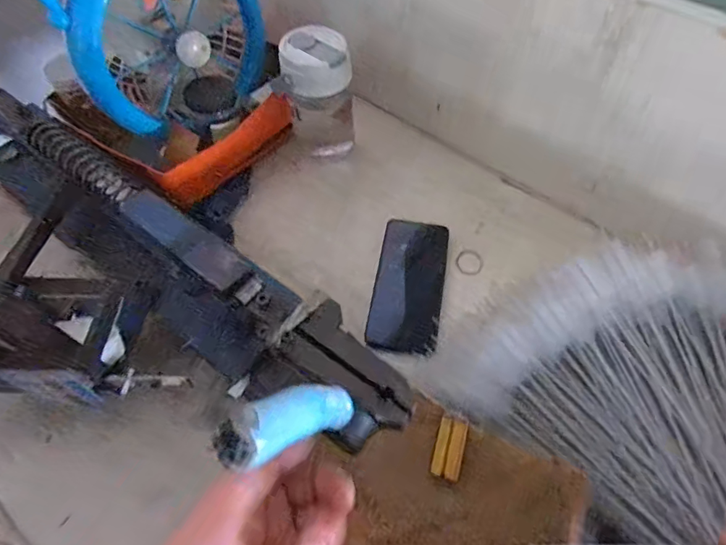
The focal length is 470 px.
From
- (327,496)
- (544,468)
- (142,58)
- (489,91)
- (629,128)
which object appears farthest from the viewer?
(142,58)

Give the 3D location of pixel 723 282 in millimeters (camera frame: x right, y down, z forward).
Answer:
(353, 9, 432)

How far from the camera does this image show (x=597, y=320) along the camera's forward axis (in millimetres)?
419

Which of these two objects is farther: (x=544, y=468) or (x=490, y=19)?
(x=490, y=19)

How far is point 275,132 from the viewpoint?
0.614 meters

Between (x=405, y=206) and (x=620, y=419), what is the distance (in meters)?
0.329

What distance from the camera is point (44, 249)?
0.512m

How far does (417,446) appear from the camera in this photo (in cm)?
40.5

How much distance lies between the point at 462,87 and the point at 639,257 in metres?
0.280

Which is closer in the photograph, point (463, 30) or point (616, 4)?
point (616, 4)

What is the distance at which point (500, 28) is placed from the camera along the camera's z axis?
476mm

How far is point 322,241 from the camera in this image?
56.6 cm

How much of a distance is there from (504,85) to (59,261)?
520 millimetres

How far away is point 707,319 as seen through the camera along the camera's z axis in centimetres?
43.0

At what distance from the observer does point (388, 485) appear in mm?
396

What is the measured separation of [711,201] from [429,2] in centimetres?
36.8

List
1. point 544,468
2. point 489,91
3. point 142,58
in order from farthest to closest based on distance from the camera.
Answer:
point 142,58 > point 489,91 > point 544,468

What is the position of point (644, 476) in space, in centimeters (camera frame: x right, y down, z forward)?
(23.8, 17.0, 38.8)

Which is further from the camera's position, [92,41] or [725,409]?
[92,41]

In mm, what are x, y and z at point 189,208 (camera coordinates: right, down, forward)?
(-197, -76, 565)

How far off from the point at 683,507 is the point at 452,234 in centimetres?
34.3

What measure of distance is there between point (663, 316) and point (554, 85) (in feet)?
0.853

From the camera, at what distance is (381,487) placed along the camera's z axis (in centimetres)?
39.5
